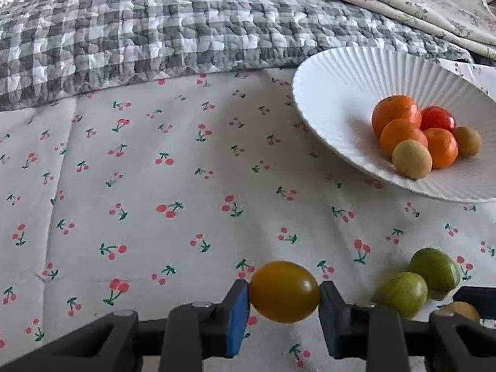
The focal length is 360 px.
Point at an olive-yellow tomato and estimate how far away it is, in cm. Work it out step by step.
Position in the image: (284, 290)
Opposite edges: (284, 261), (284, 323)
Size in pixels = 323 - 261 = 62 px
True size ~ 2.6 cm
Depth = focal length * true size / size in pixels = 360 * 2.6 / 62 = 15.1 cm
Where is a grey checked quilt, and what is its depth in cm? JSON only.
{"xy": [120, 20], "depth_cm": 30.5}
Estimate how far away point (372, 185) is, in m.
0.264
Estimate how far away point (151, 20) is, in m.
0.313
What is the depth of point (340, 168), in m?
0.271
